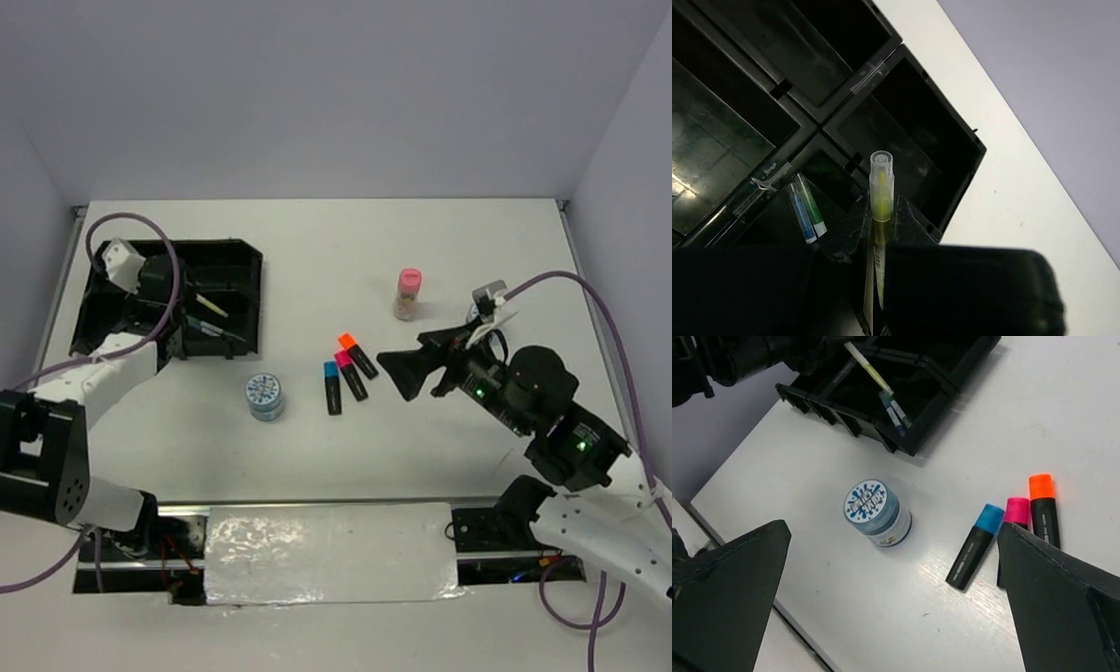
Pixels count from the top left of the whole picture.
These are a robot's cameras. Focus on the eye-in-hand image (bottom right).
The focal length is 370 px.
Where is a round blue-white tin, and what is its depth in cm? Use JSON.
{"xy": [874, 510], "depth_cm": 43.3}
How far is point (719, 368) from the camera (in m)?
0.361
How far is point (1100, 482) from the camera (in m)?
0.410
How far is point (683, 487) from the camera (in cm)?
75.6
